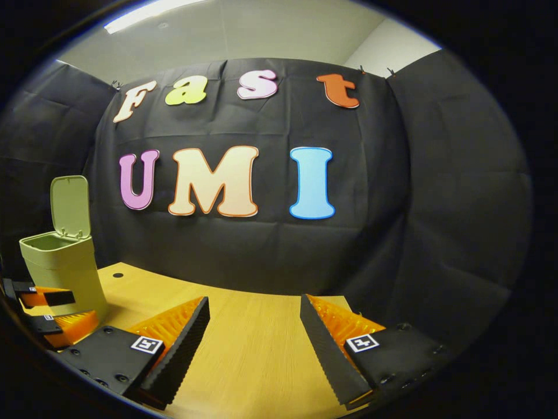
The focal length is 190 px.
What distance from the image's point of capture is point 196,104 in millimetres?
667

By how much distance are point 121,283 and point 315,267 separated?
80.4 centimetres

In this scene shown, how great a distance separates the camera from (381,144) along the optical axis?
67.6 cm

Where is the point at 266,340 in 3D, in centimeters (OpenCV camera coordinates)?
(-2.0, 40.7, 38.6)

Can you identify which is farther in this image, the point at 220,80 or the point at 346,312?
the point at 220,80

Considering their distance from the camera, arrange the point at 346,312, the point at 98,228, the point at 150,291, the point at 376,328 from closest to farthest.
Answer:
the point at 376,328 < the point at 346,312 < the point at 150,291 < the point at 98,228

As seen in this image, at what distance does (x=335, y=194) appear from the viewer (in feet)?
2.208

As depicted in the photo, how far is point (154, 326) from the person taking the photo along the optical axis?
7.6 centimetres

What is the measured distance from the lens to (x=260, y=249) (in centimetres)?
67.3

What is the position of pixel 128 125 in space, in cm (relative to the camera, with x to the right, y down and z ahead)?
(-77.7, -52.5, 63.9)

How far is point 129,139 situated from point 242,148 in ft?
2.045

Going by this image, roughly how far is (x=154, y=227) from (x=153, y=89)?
0.880m

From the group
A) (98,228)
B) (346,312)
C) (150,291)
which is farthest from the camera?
(98,228)

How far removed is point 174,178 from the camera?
0.666 metres

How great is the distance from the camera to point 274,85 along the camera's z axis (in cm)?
69.2

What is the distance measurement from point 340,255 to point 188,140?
82.2 cm

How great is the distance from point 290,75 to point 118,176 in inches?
40.71

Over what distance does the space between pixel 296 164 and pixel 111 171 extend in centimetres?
93.1

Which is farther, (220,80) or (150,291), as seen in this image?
(220,80)

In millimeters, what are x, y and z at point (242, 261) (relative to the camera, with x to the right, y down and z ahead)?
(-139, 225, 674)

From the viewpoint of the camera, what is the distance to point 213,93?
67.1 centimetres

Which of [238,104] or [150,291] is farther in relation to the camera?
[238,104]

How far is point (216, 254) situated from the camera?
26.53 inches
